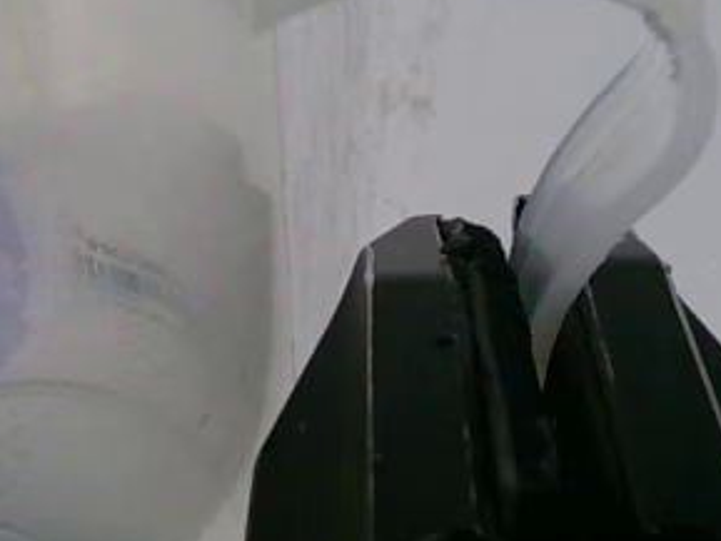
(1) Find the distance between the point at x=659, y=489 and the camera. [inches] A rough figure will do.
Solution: About 2 in.
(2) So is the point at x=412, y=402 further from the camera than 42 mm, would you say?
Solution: yes
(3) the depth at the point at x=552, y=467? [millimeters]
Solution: It's 62 mm away.
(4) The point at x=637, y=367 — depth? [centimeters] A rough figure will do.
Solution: It's 6 cm away.
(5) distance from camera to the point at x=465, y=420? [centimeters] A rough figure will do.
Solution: Roughly 6 cm from the viewpoint.
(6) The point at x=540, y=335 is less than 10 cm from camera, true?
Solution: yes
